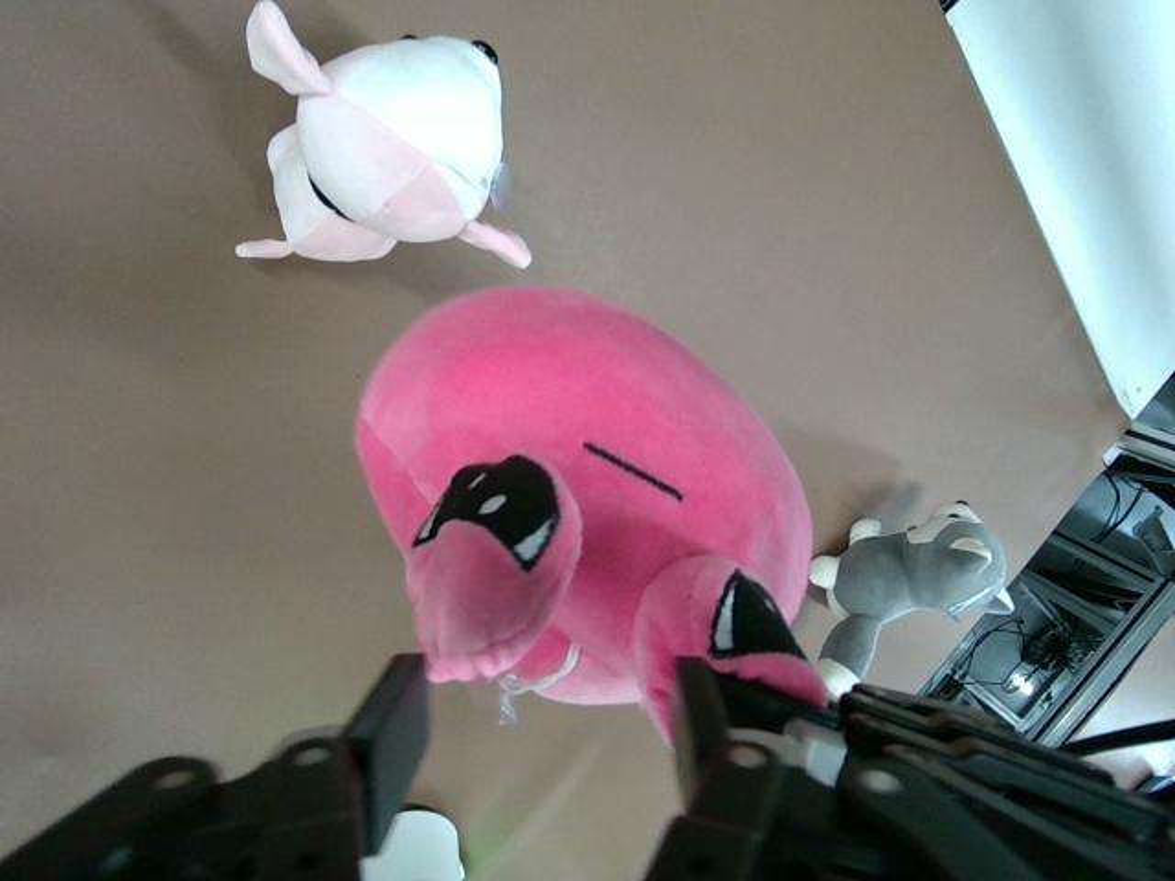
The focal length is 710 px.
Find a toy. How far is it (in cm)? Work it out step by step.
Pixel: (588, 461)
Edge pixels: (541, 288), (632, 702)
Size in the image = √((632 − 541)² + (702 − 288)²) = 424 px
Physical size ≈ 15.7 cm
Depth = focal length × physical size / size in the image = 710 × 15.7 / 424 = 26.3 cm
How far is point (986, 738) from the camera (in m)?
0.183
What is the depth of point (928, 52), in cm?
64.5
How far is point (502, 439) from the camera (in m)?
0.247
